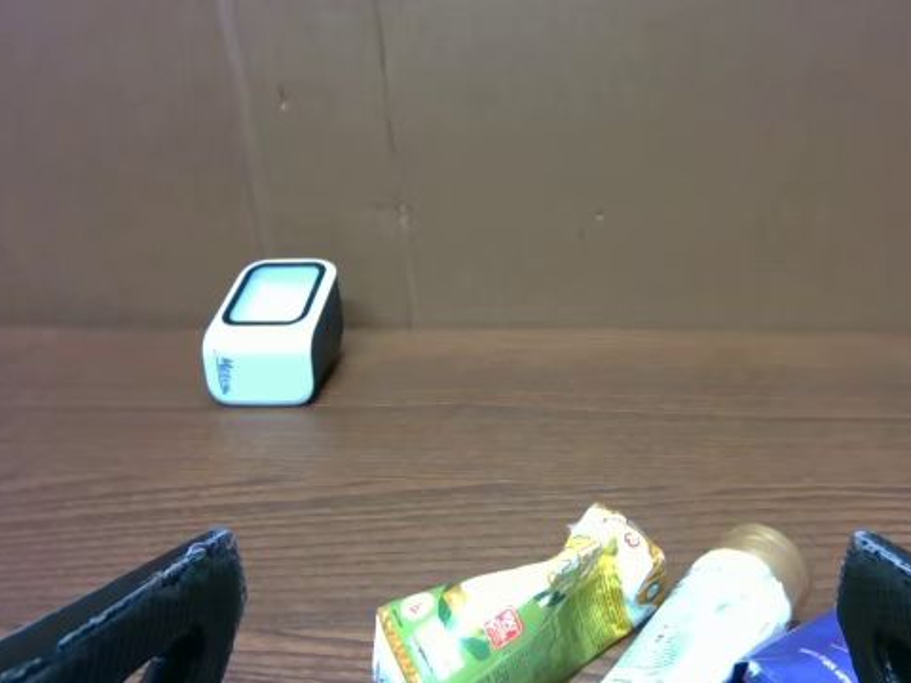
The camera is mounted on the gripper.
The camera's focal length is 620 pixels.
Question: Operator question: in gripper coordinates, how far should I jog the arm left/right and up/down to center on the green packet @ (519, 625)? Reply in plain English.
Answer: The in-plane displacement from the gripper axis to the green packet @ (519, 625) amounts to 0.8 centimeters to the left and 14.1 centimeters down.

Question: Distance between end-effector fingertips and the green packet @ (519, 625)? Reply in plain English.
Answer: The straight-line distance between the gripper tips and the green packet @ (519, 625) is 17.8 centimeters.

